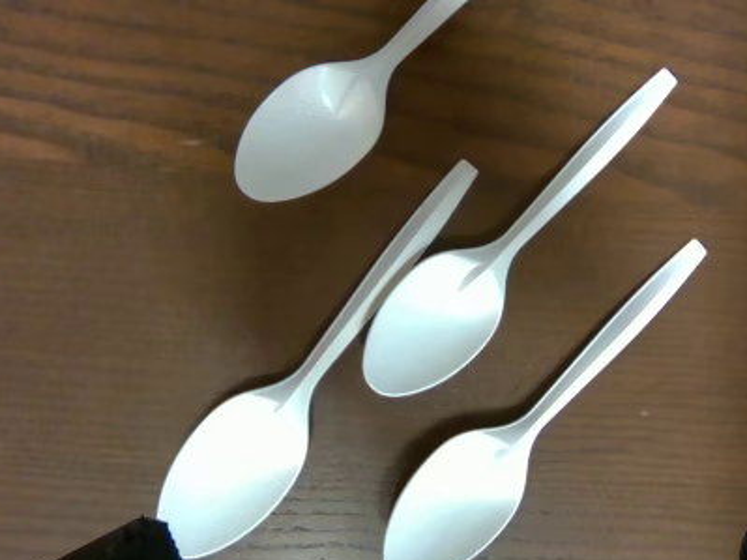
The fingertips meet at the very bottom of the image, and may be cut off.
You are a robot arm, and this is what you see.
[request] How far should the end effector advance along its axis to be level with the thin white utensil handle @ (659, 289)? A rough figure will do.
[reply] About 15 cm, forward only.
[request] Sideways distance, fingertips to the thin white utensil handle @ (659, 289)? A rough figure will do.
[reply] Just about 8 cm to the right.
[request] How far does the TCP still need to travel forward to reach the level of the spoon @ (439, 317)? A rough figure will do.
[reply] About 12 cm along the axis.
